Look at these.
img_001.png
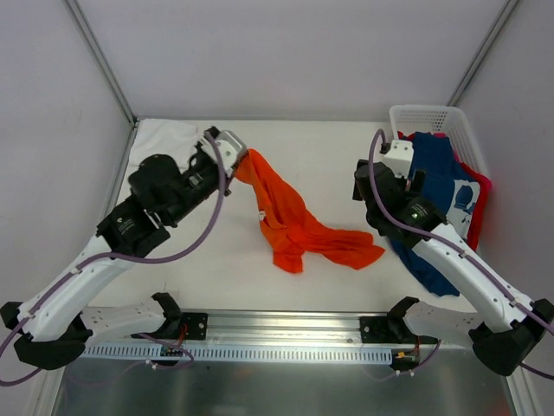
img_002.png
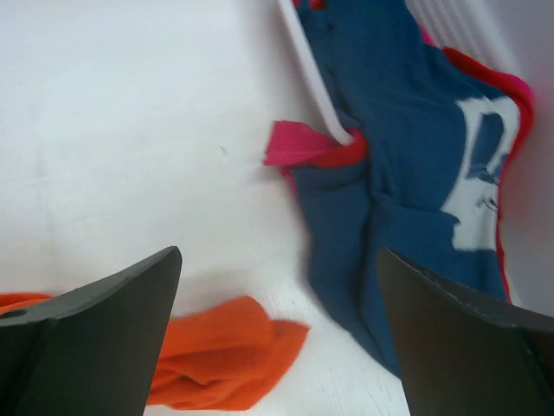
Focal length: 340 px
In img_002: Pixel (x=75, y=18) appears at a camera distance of 461 millimetres.
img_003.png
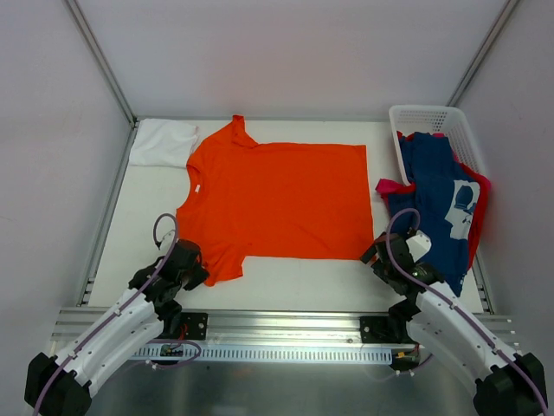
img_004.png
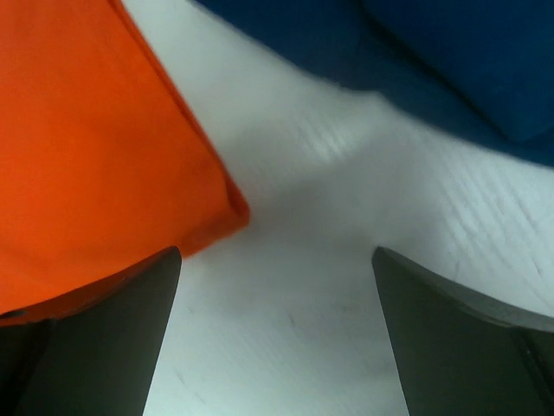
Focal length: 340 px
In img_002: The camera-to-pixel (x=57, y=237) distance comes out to 379 millimetres.
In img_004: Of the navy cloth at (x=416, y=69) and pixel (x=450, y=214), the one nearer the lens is the navy cloth at (x=416, y=69).
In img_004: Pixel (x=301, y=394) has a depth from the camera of 178 millimetres.
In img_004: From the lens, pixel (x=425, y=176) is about 137 millimetres away.
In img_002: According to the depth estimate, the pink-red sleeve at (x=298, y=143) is 411 millimetres from the camera.
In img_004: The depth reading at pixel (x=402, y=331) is 120 millimetres.
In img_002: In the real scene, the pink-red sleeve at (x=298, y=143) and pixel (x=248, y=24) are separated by 221 millimetres, point to point.
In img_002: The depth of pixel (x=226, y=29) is 488 millimetres.
